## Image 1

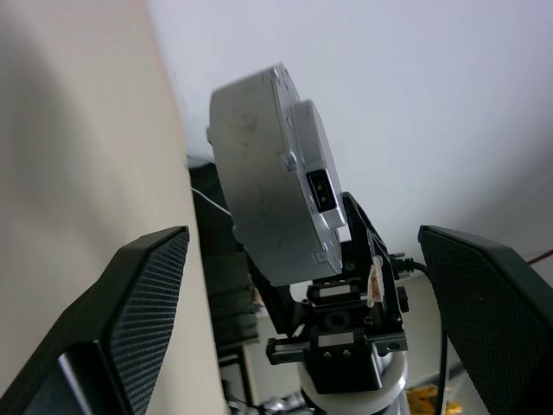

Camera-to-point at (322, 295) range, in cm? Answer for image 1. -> About 18.8 cm
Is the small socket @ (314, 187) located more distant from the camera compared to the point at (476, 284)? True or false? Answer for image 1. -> True
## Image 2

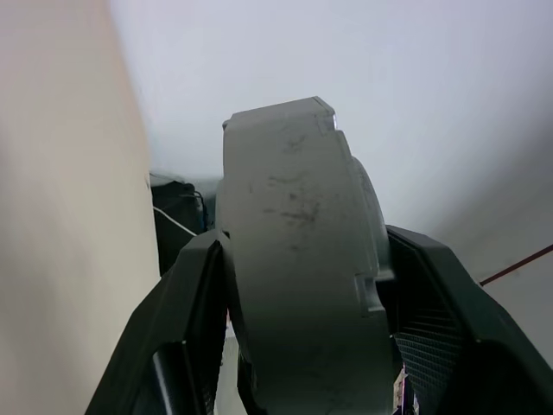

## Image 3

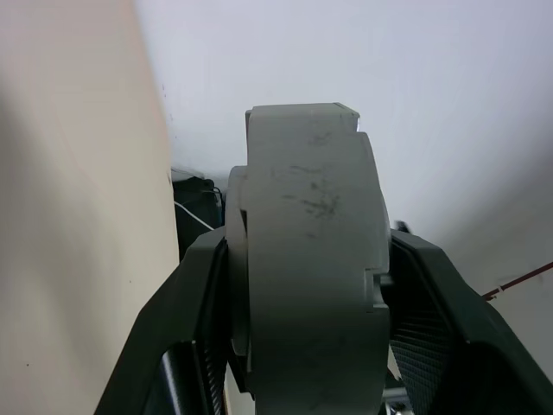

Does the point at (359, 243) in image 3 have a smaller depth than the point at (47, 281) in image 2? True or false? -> True
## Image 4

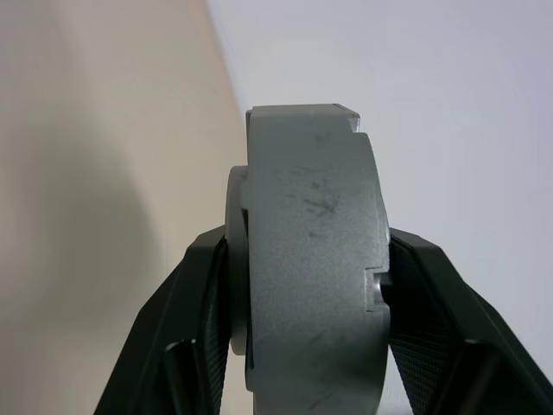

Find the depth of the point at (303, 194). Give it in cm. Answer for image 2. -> About 7.7 cm
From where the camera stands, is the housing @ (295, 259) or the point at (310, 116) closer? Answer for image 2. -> The housing @ (295, 259)
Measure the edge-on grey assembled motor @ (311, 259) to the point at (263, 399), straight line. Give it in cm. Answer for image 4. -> About 3.0 cm
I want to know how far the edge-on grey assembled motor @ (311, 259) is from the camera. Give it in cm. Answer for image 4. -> About 6.9 cm
